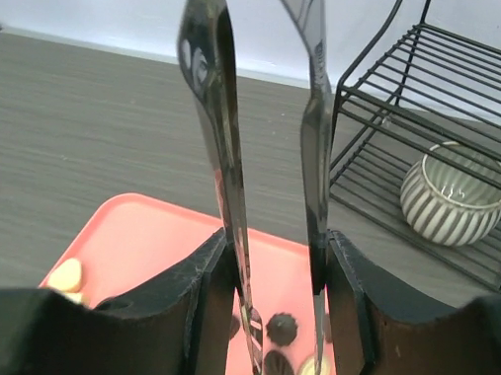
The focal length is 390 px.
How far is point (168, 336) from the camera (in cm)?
6.2
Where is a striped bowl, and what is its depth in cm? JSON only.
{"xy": [450, 206], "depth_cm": 35.6}
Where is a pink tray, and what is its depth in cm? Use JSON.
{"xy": [138, 234], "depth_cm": 42.6}
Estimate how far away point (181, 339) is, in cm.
6.9
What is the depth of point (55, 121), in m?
0.54
